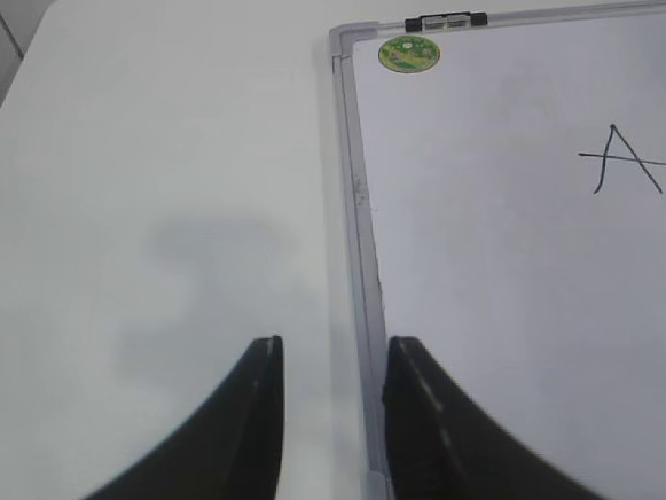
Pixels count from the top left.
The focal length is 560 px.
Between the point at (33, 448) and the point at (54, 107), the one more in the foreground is the point at (33, 448).
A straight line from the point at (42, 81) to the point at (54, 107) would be 4.1 centimeters long.
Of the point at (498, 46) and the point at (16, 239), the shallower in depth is the point at (16, 239).
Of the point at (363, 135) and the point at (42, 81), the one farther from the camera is the point at (42, 81).
